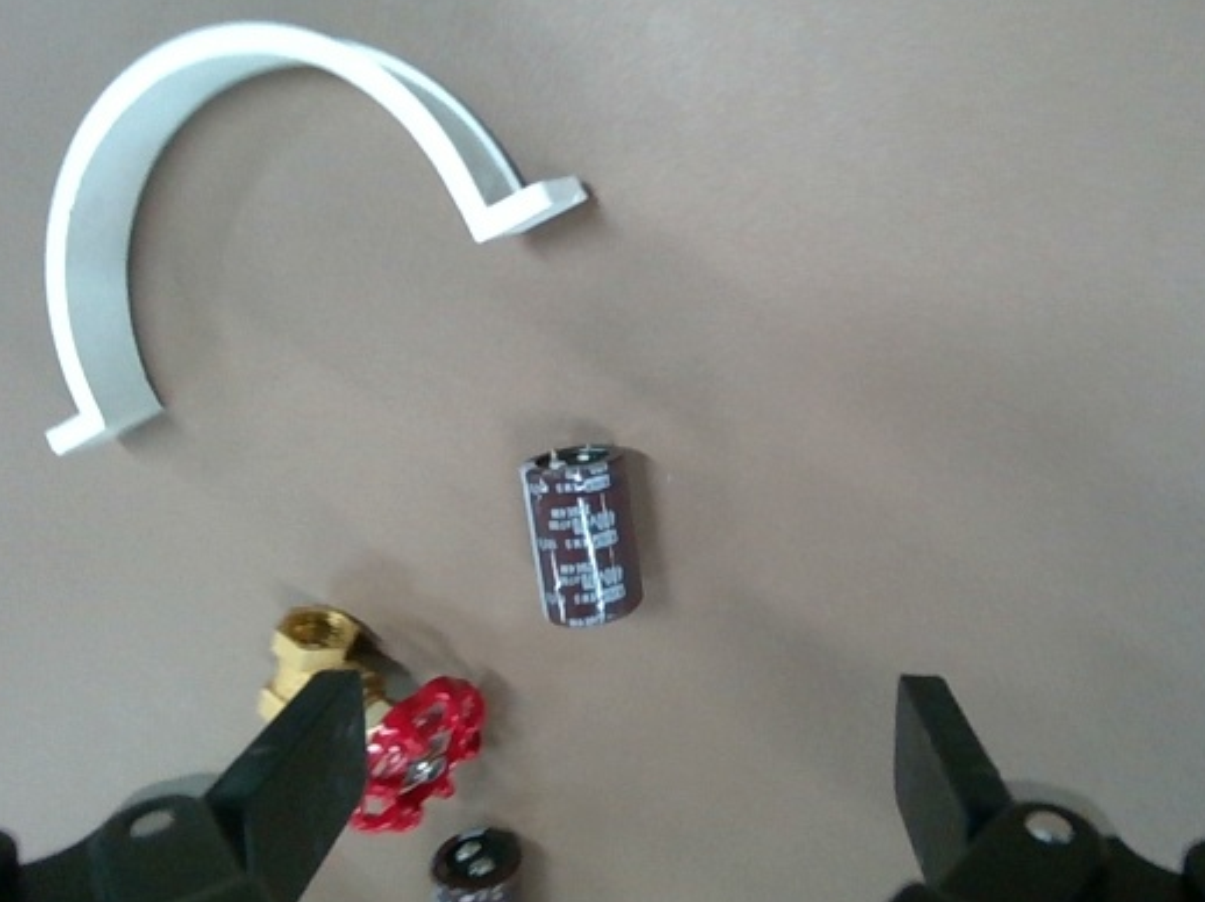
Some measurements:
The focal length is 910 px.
Input: What is the longest measurement of the dark brown capacitor at <578, 505> in centimeters? Round it. Format: JSON
Output: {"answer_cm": 5}
Input: How broad is the dark brown capacitor at <578, 505> in centimeters? Round it. Format: JSON
Output: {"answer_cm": 3}
Input: What's the distance from my viewpoint to the dark brown capacitor at <578, 505> in centimeters? Round it. Format: JSON
Output: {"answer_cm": 25}
